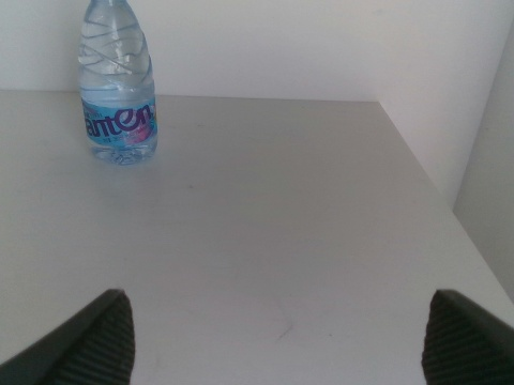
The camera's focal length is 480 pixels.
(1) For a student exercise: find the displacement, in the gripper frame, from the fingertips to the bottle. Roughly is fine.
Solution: left: 13 centimetres, then up: 3 centimetres, then forward: 34 centimetres
